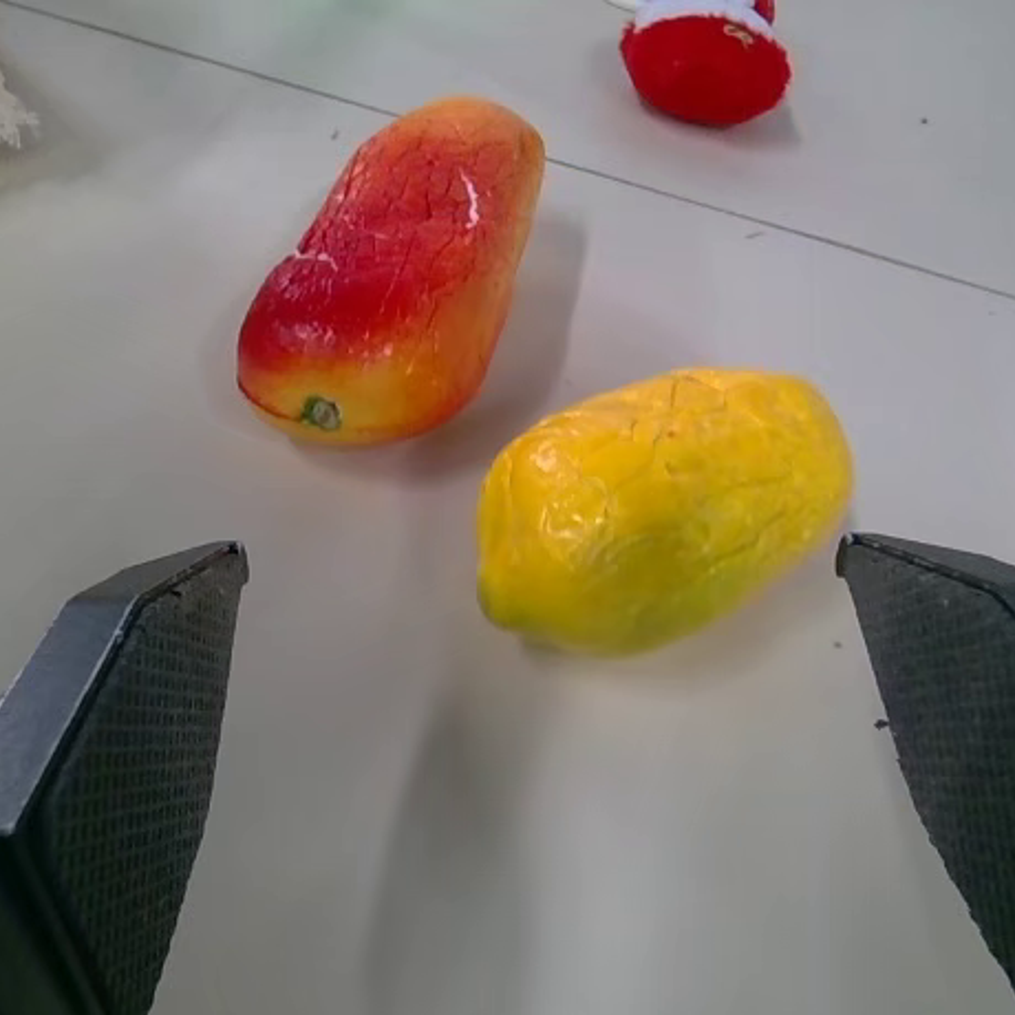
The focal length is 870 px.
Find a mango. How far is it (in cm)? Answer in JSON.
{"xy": [400, 263], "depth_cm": 18.2}
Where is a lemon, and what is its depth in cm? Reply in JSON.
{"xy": [667, 506], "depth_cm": 14.8}
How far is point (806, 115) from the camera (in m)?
0.33
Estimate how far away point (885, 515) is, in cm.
19.2
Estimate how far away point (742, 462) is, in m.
0.15
